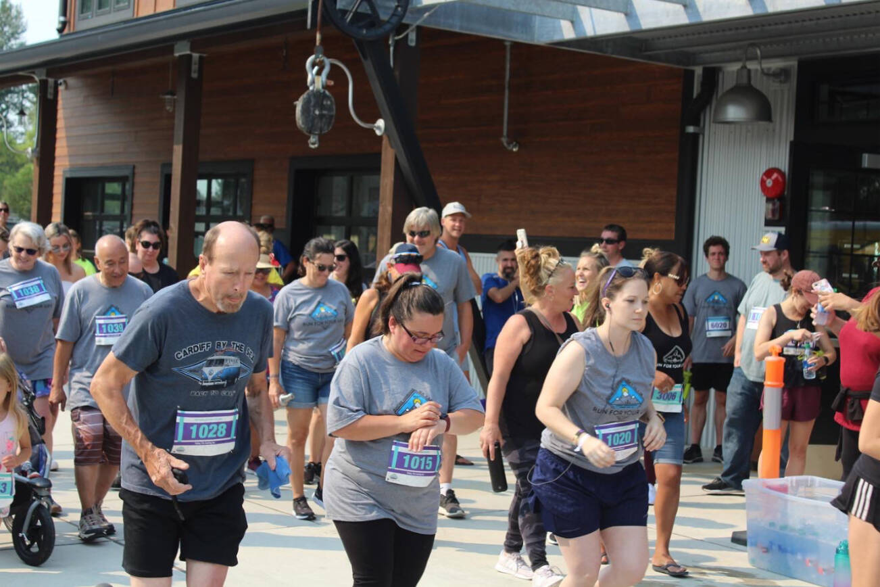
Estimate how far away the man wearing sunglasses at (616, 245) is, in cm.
1836.6
